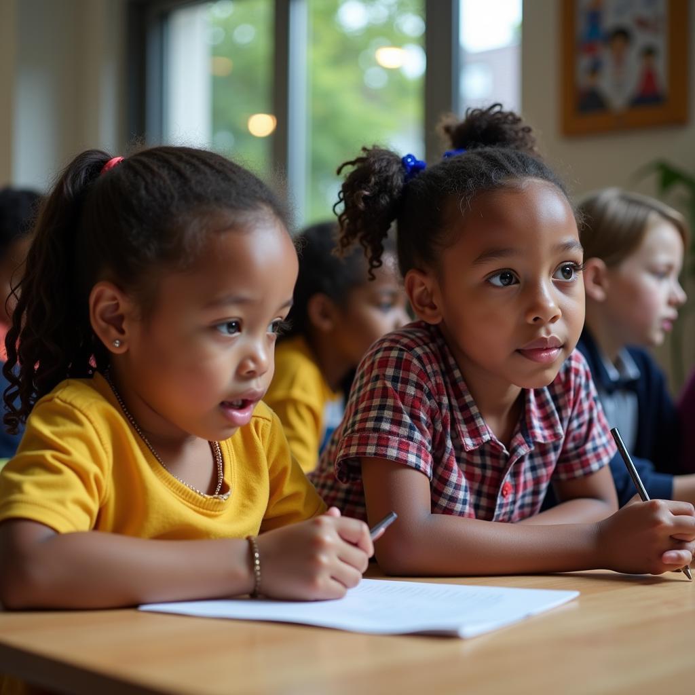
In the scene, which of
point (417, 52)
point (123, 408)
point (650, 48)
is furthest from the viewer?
point (417, 52)

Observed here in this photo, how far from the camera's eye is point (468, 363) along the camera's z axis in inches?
48.7

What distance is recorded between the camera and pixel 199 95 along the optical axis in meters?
4.95

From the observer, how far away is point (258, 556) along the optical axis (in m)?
0.86

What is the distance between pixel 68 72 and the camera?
5.05 m

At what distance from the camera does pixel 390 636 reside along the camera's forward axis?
2.31 feet

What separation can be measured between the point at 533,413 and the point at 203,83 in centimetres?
403

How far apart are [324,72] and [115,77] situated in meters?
1.34

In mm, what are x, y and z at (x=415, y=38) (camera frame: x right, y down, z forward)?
(265, -1199, 3785)

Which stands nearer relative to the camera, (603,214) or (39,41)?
(603,214)

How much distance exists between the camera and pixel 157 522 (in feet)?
3.09

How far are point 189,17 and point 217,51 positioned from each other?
0.31 metres

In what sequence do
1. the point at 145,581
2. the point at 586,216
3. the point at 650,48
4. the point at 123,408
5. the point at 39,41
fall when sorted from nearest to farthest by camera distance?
1. the point at 145,581
2. the point at 123,408
3. the point at 586,216
4. the point at 650,48
5. the point at 39,41

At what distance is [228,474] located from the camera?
104 cm

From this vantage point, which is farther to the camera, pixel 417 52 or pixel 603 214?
pixel 417 52

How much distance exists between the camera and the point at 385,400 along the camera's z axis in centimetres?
114

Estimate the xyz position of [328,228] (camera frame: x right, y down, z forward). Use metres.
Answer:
(-0.05, -0.30, 2.44)

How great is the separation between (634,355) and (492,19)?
179 cm

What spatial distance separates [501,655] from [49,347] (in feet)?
1.89

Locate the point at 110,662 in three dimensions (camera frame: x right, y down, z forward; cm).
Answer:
(-15, 20, 62)

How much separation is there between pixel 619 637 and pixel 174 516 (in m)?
0.44

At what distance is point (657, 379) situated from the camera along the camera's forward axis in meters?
2.09
